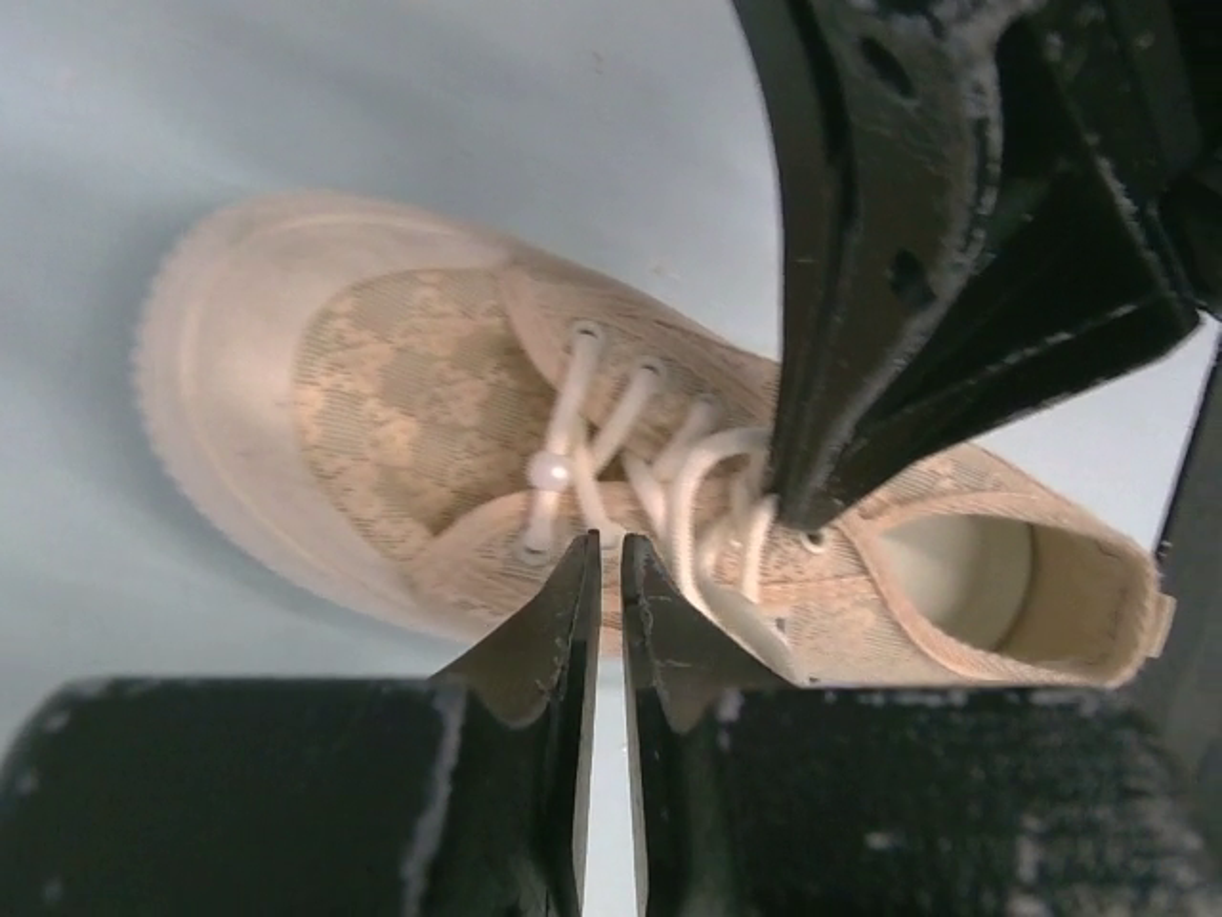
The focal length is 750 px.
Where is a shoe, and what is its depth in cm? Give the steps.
Location: (401, 400)
Edge pixels: (142, 327), (1140, 660)
Apparent size = sqrt((1140 - 142)^2 + (660 - 327)^2) = 1052 px
Actual size ≈ 23.1 cm
Distance from the camera = focal length * actual size / apparent size = 750 * 23.1 / 1052 = 16.5 cm
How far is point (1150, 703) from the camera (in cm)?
31.1
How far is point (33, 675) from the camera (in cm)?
17.3
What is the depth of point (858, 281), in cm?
10.6
